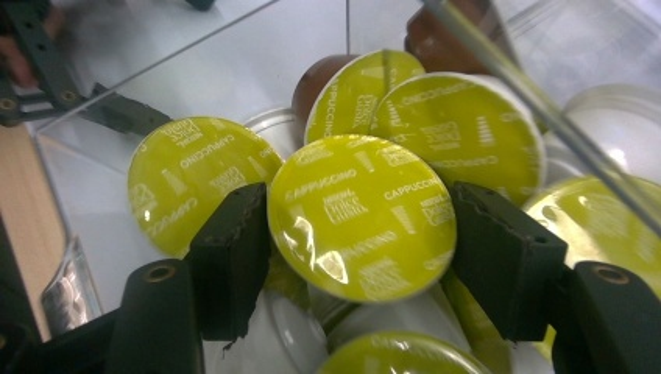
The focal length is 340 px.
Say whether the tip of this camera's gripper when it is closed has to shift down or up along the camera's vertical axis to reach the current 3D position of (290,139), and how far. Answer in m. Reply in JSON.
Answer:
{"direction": "up", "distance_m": 0.025}

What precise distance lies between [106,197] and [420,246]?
0.186 meters

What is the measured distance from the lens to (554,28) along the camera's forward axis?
209mm

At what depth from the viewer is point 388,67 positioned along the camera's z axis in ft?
0.343

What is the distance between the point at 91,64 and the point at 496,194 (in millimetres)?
257

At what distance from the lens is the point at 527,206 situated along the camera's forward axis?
0.261 feet

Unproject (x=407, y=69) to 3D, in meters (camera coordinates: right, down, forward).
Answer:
(0.025, -0.037, 0.107)

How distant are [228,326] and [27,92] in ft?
0.536

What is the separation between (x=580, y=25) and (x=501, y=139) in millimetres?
185

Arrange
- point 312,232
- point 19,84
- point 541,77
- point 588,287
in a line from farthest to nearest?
point 541,77 > point 19,84 > point 312,232 > point 588,287

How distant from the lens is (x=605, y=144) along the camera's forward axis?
10.2 centimetres

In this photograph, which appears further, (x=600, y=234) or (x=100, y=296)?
(x=100, y=296)

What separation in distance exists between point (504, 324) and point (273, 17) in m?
0.224

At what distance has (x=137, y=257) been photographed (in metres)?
0.178

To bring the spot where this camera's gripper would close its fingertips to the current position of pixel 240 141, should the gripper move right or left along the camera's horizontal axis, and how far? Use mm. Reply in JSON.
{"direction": "left", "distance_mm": 39}

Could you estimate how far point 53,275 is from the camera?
198 millimetres

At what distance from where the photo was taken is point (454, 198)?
0.085 m

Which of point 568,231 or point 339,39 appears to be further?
point 339,39

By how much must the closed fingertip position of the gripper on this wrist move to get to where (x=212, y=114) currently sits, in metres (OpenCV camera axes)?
(-0.079, -0.050, 0.092)

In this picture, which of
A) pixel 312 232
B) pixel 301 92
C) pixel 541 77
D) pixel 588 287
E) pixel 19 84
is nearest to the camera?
pixel 588 287

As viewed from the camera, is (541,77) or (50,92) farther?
(541,77)

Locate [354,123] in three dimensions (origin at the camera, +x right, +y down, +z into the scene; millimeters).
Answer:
(8, -20, 107)

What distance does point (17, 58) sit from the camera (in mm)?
153

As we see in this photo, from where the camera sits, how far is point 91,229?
186mm

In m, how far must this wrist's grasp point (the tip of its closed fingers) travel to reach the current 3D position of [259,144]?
0.040

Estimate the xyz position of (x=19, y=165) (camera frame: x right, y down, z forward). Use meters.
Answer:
(-0.206, -0.014, 0.223)

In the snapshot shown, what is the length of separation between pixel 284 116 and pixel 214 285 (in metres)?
0.082
